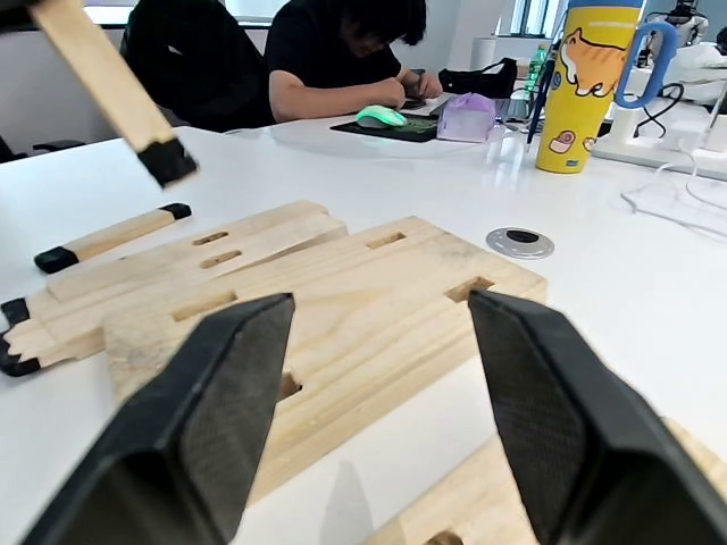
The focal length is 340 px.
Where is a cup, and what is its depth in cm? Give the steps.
Pixel: (602, 39)
Edge pixels: (553, 75), (653, 99)
Span in pixels = √((653 − 553)² + (99 − 75)²) = 103 px
Physical span ≈ 13.1 cm
Depth = focal length × physical span ÷ span in pixels = 340 × 13.1 ÷ 103 = 43.2 cm
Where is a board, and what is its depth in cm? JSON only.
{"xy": [382, 323], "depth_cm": 19.2}
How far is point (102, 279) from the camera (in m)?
0.243
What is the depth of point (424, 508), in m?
0.123
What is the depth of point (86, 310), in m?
0.214
